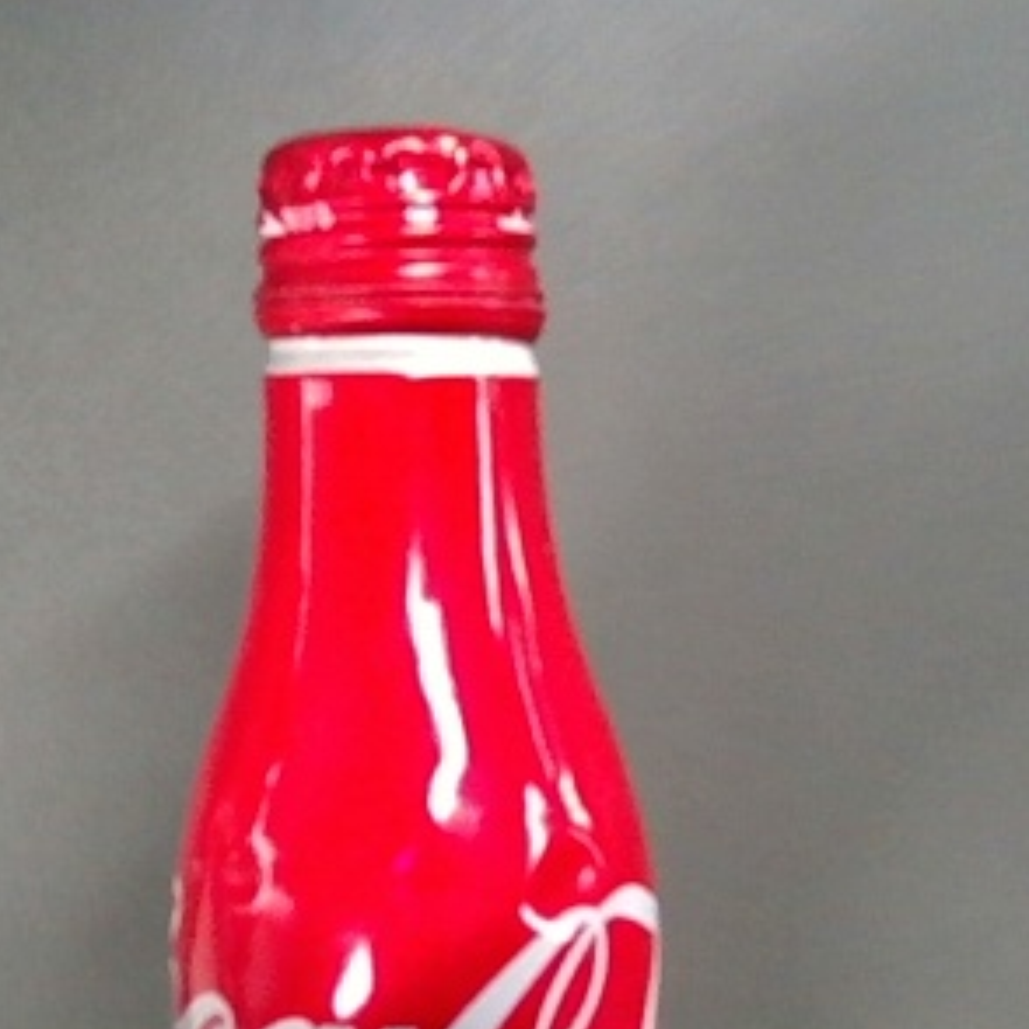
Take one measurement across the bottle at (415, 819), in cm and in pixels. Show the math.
Physical size ≈ 4.3 cm
Endpoints: (190, 819), (638, 819)
Size in the image = 638 - 190 = 448 px
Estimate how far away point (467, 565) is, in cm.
12.1
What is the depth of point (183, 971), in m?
0.13
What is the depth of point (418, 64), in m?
0.25
